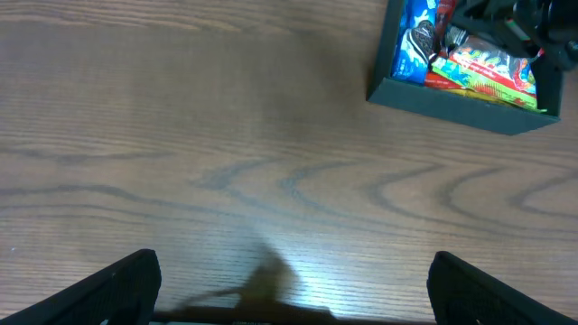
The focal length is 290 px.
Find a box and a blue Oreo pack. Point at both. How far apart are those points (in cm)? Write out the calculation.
Box: pixel (497, 117), depth ≈ 35.5 cm
Blue Oreo pack: pixel (414, 46), depth ≈ 32.2 cm
Difference across the image ≈ 13.7 cm
Depth difference = 35.5 - 32.2 = 3.3 cm
Distance = √(difference across the image² + depth difference²) = √(13.7² + 3.3²) = 14.1 cm
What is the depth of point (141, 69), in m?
0.408
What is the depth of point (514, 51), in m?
0.262
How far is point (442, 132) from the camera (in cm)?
39.7
